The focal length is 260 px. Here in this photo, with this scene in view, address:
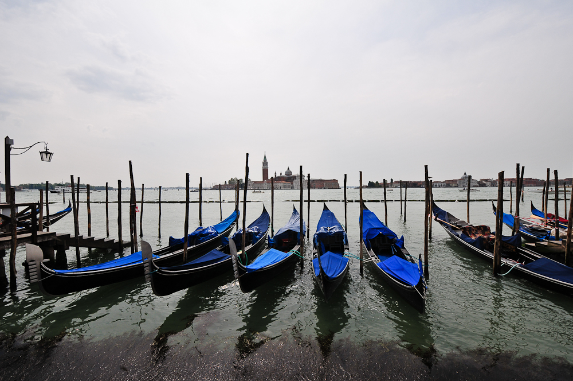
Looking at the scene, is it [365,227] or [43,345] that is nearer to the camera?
[43,345]

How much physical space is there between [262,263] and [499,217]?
5.53 meters

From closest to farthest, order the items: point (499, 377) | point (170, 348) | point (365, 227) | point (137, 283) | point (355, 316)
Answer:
point (499, 377) < point (170, 348) < point (355, 316) < point (137, 283) < point (365, 227)

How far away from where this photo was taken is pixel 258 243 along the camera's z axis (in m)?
8.43

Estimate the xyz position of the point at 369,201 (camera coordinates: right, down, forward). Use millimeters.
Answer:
(11370, 1524, 35469)

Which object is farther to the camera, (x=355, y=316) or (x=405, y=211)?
(x=405, y=211)

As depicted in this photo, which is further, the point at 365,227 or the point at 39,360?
the point at 365,227

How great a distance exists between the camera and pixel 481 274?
6.33 m

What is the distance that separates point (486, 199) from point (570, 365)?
39.6 meters

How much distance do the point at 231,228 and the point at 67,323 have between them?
6.68 metres

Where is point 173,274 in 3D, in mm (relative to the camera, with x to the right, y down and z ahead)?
(-2131, 1589, 4922)

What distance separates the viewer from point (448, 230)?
9883 millimetres

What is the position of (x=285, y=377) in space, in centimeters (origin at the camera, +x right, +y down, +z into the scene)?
(-2, 224, 312)

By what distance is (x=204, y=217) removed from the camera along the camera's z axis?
23.0 m

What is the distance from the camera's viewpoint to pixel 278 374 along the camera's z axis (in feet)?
10.4

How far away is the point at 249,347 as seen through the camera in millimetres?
3652

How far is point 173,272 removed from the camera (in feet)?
16.2

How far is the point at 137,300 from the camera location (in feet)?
16.9

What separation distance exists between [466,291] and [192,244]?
7.07 metres

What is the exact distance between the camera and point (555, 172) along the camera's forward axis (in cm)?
956

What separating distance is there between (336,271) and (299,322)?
1.35 meters

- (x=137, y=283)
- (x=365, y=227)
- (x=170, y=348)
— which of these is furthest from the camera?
(x=365, y=227)

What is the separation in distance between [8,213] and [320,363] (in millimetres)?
11818
